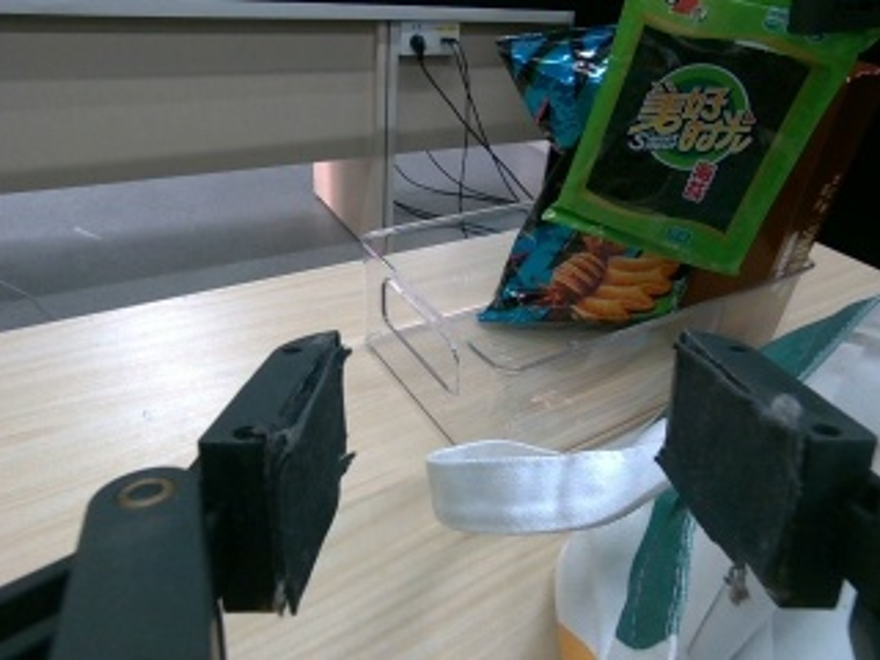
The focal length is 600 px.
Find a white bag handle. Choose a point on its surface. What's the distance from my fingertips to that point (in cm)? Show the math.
Where the fingertips would meet: pixel (513, 370), depth ≈ 11.4 cm
White bag handle: pixel (540, 485), depth ≈ 18.8 cm
Ahead = object depth − fingertip depth = 18.8 − 11.4 = 7.4 cm
Right of the fingertips ≈ 1.5 cm
Down from the fingertips ≈ 4.1 cm
Straight-line distance = √(ahead² + right² + down²) = √(7.4² + 1.5² + 4.1²) = 8.6 cm
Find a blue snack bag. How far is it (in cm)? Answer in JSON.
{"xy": [559, 259], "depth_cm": 38.7}
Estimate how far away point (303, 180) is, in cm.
226.2
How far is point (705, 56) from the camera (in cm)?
28.8
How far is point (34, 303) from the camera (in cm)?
147.7
